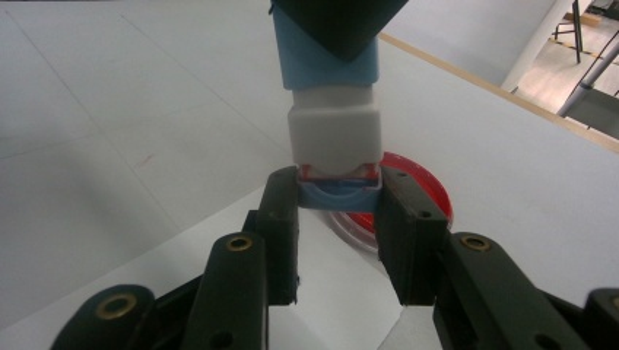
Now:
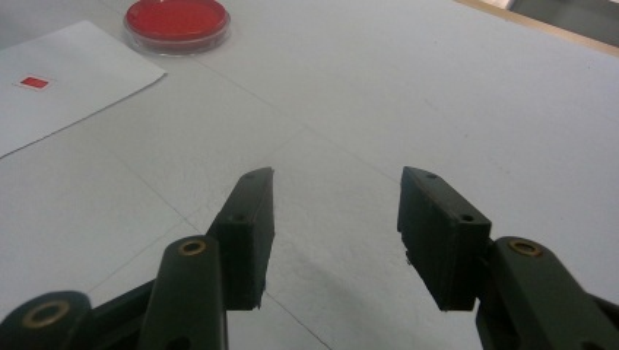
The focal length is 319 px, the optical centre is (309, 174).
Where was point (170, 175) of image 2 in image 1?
out of view
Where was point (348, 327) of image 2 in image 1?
out of view
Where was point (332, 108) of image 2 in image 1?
out of view
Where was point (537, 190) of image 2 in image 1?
out of view
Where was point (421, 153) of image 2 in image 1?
out of view
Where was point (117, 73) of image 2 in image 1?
[341, 292]
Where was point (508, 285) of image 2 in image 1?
on the gripper
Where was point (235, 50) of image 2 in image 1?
hidden
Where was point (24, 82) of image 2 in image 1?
hidden
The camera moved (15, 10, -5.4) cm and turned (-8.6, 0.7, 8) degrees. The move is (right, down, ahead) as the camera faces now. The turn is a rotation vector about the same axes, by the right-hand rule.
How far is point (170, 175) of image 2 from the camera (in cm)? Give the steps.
Same point in image 1: out of view, so can't triangulate
Depth ≈ 16.5 cm
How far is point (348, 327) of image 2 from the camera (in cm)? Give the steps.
Same point in image 1: out of view, so can't triangulate
Depth ≈ 12.6 cm
